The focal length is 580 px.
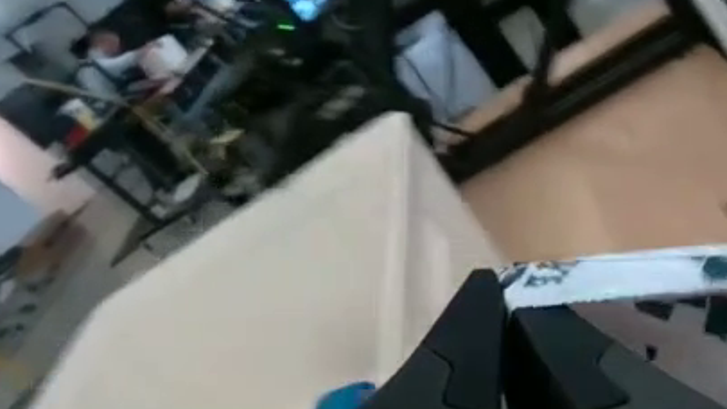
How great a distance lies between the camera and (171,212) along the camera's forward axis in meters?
4.324

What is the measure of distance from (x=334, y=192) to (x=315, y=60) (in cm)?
15.9

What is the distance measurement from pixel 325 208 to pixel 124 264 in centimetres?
417.5

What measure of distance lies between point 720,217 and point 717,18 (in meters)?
0.234

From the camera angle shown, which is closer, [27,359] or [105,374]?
[105,374]

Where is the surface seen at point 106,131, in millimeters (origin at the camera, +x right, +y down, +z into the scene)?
(-1589, -459, 3849)

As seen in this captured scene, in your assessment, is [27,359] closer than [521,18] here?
No

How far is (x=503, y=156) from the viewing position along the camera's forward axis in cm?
70.3

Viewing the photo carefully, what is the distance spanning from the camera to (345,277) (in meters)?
0.514

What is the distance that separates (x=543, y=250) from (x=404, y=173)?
246 mm

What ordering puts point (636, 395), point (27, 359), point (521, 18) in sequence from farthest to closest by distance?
point (27, 359) → point (521, 18) → point (636, 395)

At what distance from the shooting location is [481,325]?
0.079 metres

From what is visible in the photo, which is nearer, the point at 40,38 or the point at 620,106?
the point at 620,106

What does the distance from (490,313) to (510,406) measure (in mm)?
16

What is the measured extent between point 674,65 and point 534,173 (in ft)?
0.645

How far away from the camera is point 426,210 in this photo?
1.160 feet

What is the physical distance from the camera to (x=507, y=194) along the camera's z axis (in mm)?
645

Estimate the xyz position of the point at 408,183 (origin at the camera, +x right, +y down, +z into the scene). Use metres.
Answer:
(0.028, -0.013, 0.350)

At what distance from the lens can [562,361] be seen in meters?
0.068

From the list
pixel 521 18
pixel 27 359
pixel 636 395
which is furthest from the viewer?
pixel 27 359

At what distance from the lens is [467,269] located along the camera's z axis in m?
0.368

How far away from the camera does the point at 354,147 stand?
455mm

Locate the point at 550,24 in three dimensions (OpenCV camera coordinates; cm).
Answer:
(21.3, -20.6, 63.6)
